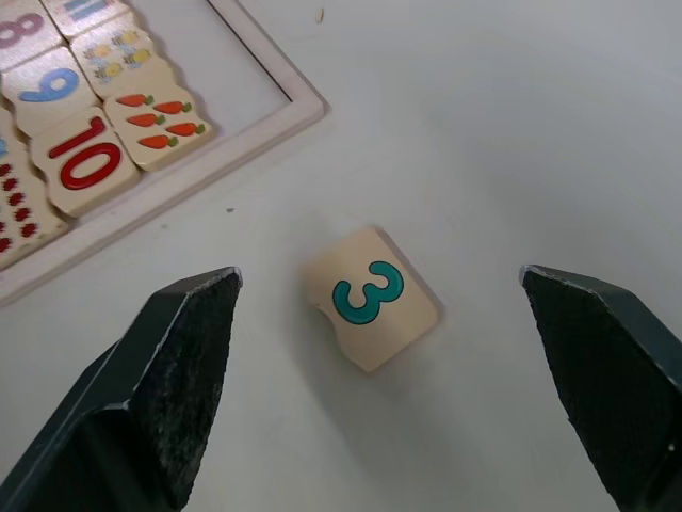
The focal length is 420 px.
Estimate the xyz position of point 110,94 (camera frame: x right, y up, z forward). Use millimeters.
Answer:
(-87, 61, 156)

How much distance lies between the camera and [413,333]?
0.397 ft

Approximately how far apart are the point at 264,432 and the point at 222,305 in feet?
0.146

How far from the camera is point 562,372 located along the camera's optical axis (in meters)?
0.084

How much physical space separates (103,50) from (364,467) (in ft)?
0.589

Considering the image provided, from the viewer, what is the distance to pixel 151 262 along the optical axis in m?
0.134

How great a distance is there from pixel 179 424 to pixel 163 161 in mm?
106

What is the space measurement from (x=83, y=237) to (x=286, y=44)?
4.19 inches

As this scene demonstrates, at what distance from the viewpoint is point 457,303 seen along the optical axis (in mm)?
124

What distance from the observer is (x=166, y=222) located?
139 millimetres

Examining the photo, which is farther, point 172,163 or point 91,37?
point 91,37

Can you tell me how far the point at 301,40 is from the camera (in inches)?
6.68

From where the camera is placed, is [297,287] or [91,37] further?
[91,37]

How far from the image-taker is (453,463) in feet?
0.349

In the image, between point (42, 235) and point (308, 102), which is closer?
point (42, 235)

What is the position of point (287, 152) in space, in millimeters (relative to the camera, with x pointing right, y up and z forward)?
(-19, 37, 149)

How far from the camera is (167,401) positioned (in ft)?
0.204

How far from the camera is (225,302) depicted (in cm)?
9.3

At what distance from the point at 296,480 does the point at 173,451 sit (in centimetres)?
5.6

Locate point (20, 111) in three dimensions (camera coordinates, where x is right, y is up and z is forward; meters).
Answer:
(-0.120, 0.054, 0.155)

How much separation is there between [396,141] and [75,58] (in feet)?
0.434
